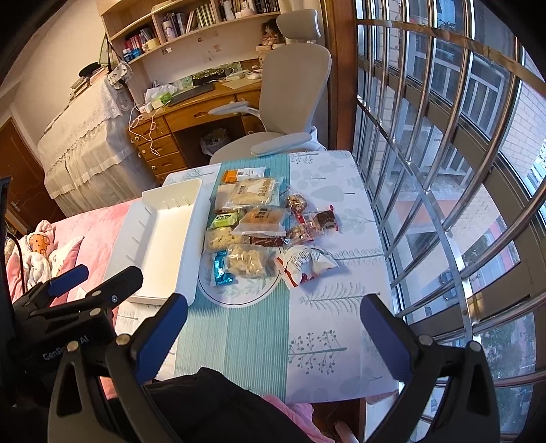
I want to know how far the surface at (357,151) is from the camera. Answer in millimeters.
The camera is 987 mm from the surface at (357,151).

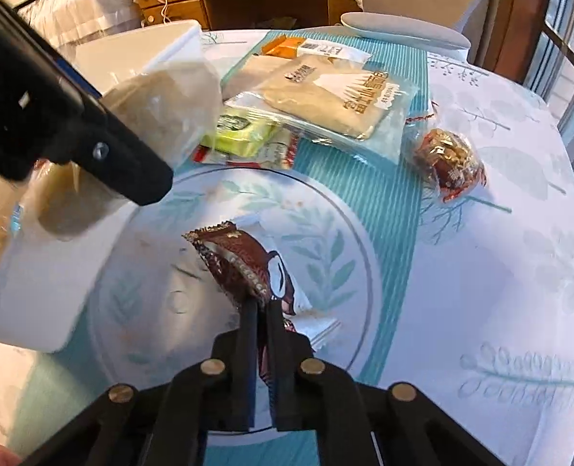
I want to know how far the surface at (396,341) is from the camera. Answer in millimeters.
The camera is 161 mm from the surface at (396,341).

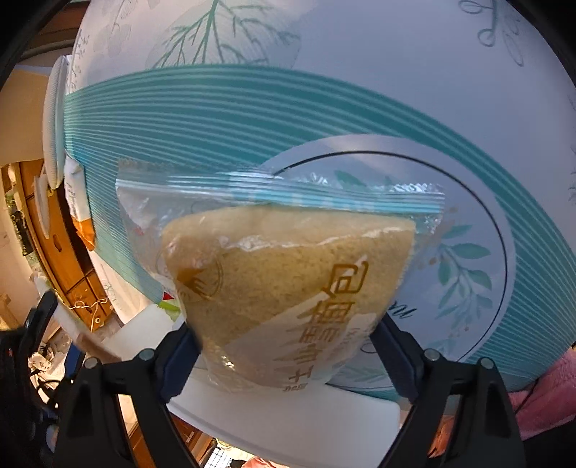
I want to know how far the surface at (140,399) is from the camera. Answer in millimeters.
The camera is 44 mm from the surface at (140,399).

